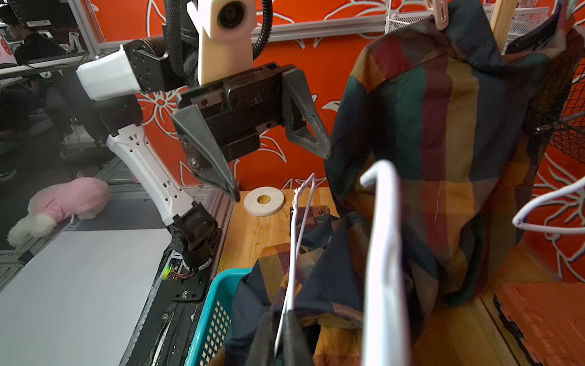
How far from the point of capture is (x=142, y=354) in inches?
17.47

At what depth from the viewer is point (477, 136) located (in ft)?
1.21

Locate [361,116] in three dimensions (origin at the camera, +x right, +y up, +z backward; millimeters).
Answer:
(96, 88, -361)

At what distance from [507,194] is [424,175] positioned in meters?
0.20

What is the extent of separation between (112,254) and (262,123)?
621 millimetres

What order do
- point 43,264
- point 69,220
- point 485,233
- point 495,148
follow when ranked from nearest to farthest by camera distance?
point 495,148
point 485,233
point 43,264
point 69,220

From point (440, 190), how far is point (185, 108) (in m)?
0.39

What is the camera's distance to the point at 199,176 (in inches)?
8.79

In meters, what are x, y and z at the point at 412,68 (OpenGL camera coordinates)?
(0.160, 0.144, -0.346)

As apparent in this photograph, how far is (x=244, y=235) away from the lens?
67.2cm

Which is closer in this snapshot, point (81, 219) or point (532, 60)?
point (532, 60)

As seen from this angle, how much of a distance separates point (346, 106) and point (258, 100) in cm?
16.7

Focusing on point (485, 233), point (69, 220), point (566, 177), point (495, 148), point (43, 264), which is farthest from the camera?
point (69, 220)

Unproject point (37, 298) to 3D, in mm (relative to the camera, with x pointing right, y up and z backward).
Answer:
(-574, -243, -538)

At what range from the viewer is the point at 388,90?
1.189ft

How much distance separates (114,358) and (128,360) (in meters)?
0.03

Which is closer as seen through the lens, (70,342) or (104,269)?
(70,342)

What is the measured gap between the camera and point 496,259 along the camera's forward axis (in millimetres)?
484

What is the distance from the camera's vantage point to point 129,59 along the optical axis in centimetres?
32.1

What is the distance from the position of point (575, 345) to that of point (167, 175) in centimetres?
71.3

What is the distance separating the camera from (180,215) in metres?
0.50

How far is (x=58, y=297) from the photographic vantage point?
539 mm
